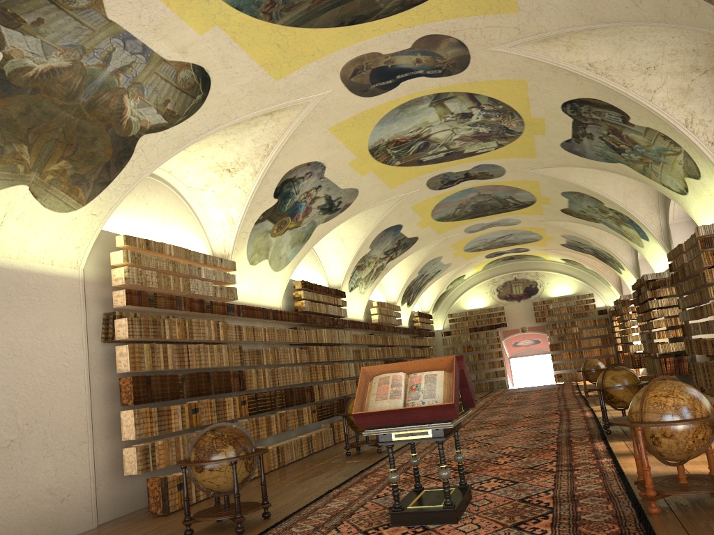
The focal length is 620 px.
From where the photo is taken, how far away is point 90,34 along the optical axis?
26.7ft

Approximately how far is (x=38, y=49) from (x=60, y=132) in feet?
4.61

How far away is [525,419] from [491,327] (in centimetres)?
1917

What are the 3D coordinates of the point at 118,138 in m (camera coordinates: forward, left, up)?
(9.93, 3.82, 2.26)

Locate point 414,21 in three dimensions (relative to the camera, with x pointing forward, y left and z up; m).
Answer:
(10.17, -0.95, 4.26)

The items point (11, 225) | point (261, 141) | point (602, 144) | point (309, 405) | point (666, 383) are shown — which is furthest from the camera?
point (309, 405)

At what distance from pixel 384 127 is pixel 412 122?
2.19 feet

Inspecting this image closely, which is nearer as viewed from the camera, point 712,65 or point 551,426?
point 712,65

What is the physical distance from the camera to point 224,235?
14.6 meters

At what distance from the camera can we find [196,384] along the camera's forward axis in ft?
39.8

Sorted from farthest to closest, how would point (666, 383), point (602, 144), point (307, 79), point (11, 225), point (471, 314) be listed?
point (471, 314) > point (602, 144) > point (307, 79) > point (11, 225) > point (666, 383)

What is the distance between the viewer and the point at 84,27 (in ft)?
26.3

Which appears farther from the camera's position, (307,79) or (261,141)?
(261,141)

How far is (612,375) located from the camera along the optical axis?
13.2 meters

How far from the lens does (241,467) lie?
27.8 ft

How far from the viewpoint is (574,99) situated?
1265 cm

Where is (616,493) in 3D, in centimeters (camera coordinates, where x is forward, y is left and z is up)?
(776, -325, -268)

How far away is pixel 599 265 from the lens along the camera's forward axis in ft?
111

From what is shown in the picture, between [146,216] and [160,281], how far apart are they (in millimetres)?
1744

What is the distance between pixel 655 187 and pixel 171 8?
12.2m

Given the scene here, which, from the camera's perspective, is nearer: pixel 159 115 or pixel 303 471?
pixel 159 115

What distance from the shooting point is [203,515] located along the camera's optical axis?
27.9 feet

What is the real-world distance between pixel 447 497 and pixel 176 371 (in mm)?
7199
